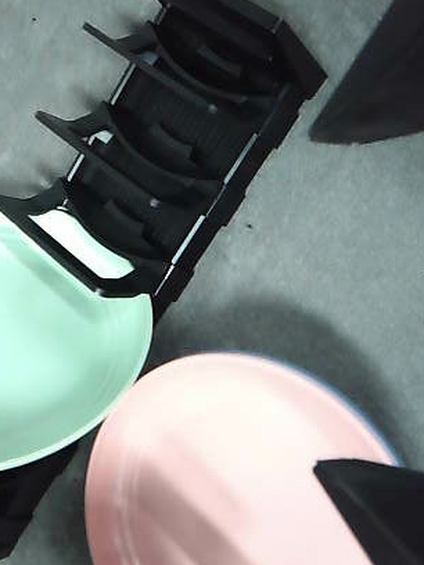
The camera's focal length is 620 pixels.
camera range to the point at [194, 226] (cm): 38.2
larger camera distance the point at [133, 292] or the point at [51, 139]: point at [51, 139]
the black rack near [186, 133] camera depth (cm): 40.3
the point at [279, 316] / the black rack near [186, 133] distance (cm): 13.2
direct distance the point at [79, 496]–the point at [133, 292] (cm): 16.3
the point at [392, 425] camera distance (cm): 34.6
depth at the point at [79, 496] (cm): 43.0
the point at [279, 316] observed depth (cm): 37.7
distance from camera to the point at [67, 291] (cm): 40.5
